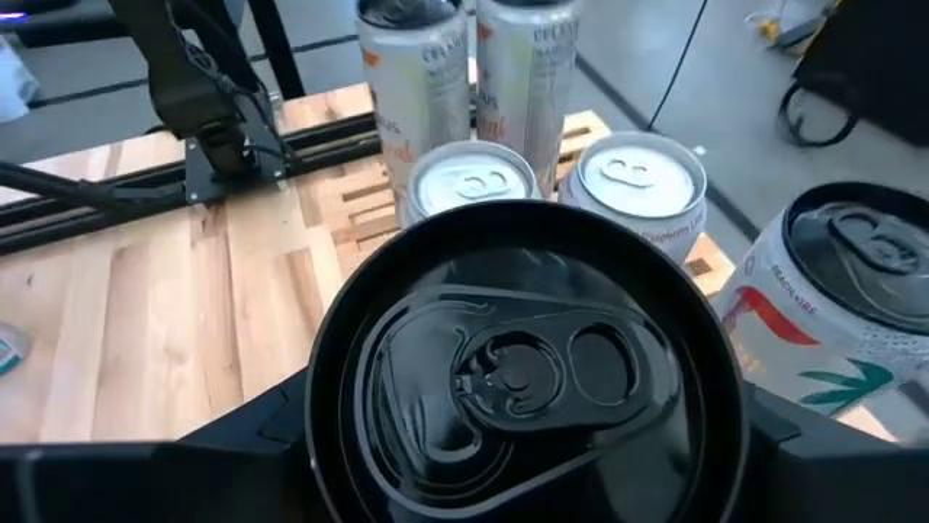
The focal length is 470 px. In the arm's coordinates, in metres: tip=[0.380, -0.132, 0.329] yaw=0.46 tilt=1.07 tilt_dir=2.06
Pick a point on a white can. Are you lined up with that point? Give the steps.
White can: at (851, 314)
Going straight down, the gripper lands at: (505, 343)
Offset right in the image ≈ 0.092 m
Offset up in the image ≈ 0.012 m
Image right, in the arm's axes = (cos(yaw), sin(yaw)) = (cos(0.46), sin(0.46)) = (0.896, 0.444)
Image up, in the arm's axes = (-sin(yaw), cos(yaw)) = (-0.444, 0.896)
Move = offset right × image right + offset up × image up = 0.092 × (0.896, 0.444) + 0.012 × (-0.444, 0.896) = (0.077, 0.052) m
Goal = tip + move = (0.380, -0.132) + (0.077, 0.052) = (0.457, -0.080) m
Distance to move = √(0.077² + 0.052²) = 0.093 m
Lined up (within 0.02 m)? 0.093 ≥ 0.02, so no
